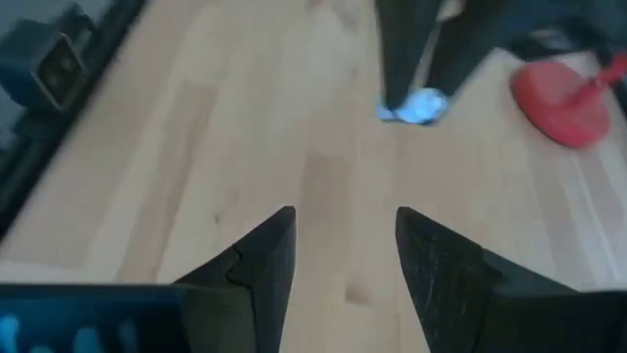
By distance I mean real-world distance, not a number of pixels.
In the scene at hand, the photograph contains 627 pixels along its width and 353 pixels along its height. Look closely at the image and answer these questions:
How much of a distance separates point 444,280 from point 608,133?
1.932 feet

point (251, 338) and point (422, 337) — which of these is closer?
point (251, 338)

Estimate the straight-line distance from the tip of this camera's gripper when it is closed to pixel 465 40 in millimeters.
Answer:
111

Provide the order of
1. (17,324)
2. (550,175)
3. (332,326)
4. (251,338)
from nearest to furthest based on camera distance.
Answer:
(17,324) < (251,338) < (332,326) < (550,175)

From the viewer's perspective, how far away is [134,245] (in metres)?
0.219

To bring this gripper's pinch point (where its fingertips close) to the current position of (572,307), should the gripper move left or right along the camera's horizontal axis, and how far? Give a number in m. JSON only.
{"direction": "right", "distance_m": 0.023}

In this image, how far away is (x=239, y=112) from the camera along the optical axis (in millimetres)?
298

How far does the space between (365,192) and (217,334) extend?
0.258 meters

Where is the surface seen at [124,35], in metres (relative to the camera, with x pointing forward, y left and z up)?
(0.298, 0.179, 0.133)

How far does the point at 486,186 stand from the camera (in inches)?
13.84

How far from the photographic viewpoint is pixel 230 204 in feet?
0.837

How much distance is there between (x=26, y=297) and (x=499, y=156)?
43.1 cm

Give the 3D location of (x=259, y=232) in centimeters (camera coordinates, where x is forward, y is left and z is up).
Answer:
(8.7, 1.5, -1.6)

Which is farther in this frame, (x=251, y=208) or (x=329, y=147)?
(x=329, y=147)

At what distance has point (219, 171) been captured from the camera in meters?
0.266

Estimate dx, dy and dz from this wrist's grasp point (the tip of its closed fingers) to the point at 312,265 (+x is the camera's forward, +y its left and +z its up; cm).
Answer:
(14.1, 1.1, -5.2)

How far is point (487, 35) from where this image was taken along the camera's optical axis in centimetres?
15.0

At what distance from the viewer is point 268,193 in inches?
10.62

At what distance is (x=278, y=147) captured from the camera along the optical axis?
29.3 cm

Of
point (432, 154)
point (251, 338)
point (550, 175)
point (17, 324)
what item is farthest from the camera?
point (550, 175)

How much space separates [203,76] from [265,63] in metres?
0.068

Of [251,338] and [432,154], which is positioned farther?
[432,154]

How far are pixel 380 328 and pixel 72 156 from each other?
268 millimetres

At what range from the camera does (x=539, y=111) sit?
420mm

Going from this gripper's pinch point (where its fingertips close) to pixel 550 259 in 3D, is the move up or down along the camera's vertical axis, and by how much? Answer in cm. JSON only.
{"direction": "down", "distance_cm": 6.9}

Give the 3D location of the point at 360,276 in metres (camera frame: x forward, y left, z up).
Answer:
(0.258, -0.038, -0.081)

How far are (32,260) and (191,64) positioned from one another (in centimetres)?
20.3
